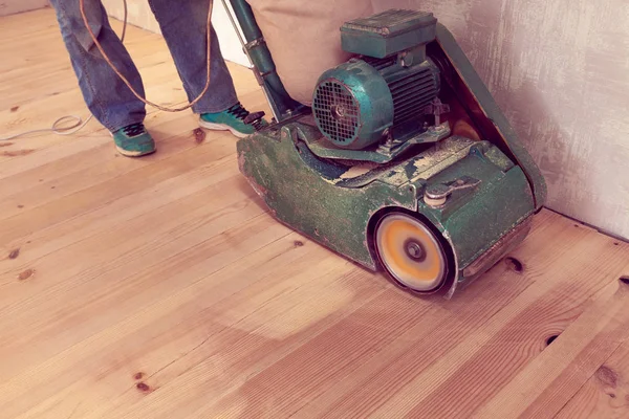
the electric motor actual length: 0.34 m
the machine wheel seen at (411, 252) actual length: 0.20 m
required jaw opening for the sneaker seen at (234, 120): 0.09 m
